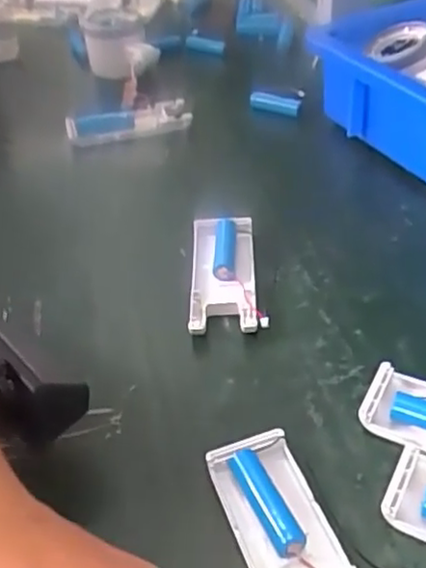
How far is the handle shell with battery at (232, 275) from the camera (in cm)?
41.5
